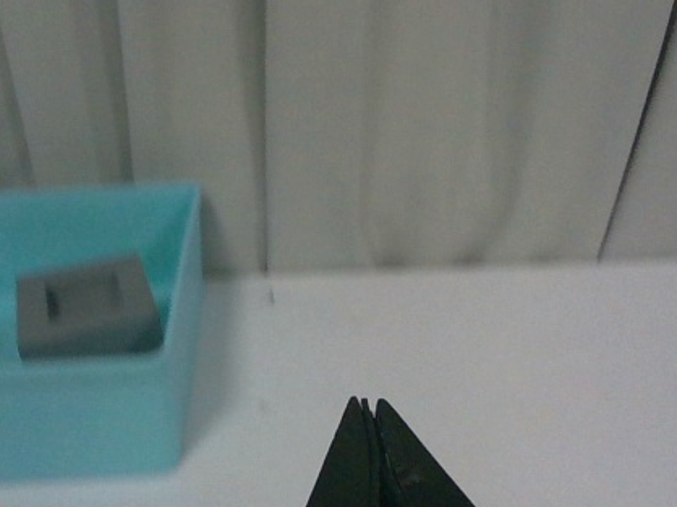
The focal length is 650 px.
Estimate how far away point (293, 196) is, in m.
0.56
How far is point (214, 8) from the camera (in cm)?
48.0
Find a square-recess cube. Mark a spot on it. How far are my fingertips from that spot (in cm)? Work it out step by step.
Where the fingertips would meet: at (342, 412), depth ≈ 10.0 cm
Square-recess cube: at (93, 308), depth ≈ 44.8 cm
Forward = object depth − fingertip depth = 44.8 − 10.0 = 34.8 cm
Right of the fingertips ≈ -14.6 cm
Down from the fingertips ≈ 0.6 cm
Total distance = √(forward² + right² + down²) = √(34.8² + (-14.6)² + 0.6²) = 37.7 cm
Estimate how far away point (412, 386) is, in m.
0.48
